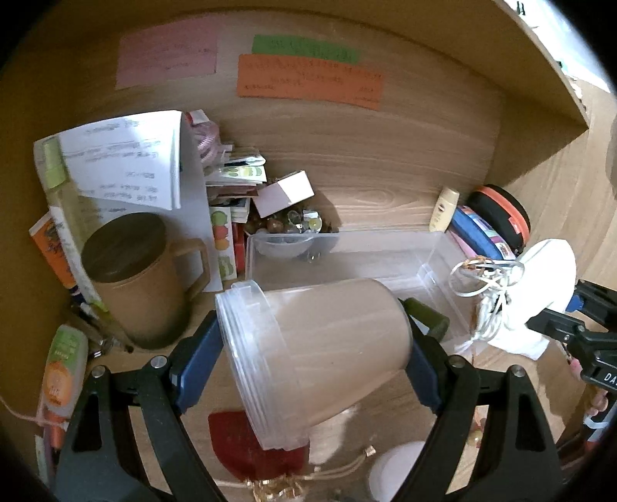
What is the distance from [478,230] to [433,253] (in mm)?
142

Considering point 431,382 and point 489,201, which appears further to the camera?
point 489,201

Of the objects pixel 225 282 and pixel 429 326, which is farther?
pixel 225 282

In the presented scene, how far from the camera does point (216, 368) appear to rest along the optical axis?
19.6 centimetres

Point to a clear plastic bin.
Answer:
[355, 255]

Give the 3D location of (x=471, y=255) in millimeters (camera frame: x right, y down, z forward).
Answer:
(305, 11, 367)

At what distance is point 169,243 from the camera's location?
0.611ft

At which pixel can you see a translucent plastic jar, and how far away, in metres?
[312,355], 0.063 metres

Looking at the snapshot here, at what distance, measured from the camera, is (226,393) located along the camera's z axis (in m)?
0.177

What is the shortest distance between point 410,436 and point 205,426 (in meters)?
0.183

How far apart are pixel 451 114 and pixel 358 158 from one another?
206 mm

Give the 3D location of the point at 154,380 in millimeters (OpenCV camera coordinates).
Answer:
(-50, 42, 57)

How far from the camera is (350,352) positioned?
6.8 cm

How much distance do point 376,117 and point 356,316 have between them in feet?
1.079

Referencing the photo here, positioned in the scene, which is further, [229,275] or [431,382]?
[229,275]

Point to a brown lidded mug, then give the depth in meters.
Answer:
(143,278), 0.148 meters

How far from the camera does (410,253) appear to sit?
30.6 cm

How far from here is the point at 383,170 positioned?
36.5cm

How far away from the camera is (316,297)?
80mm

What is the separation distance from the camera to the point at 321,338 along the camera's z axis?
0.067m
